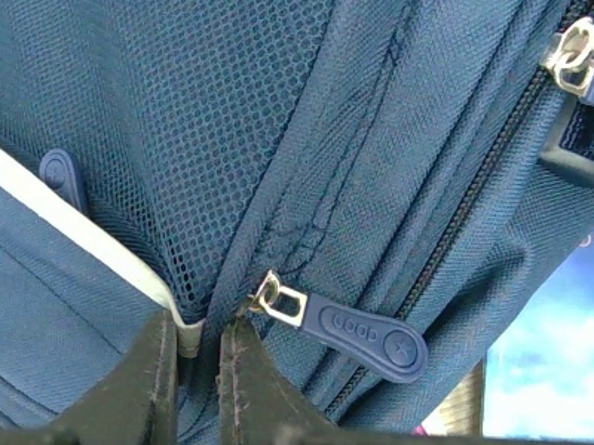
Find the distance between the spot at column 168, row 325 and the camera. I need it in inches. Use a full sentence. The spot at column 168, row 325 is at a depth of 5.1 inches.
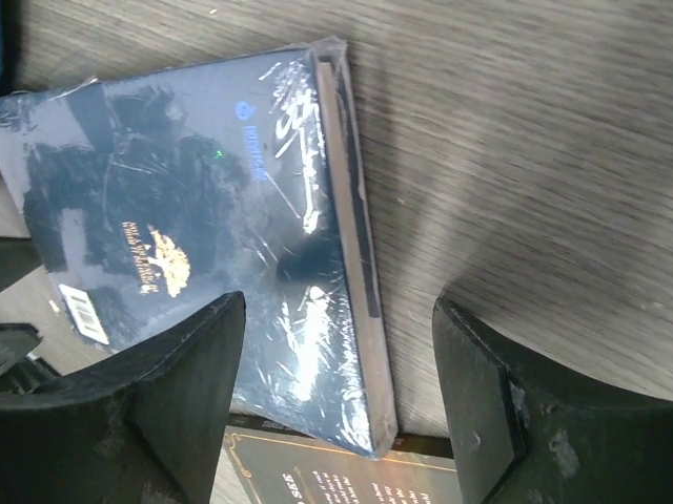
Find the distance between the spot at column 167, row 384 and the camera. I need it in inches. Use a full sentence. The spot at column 167, row 384 is at a depth of 3.3 inches.
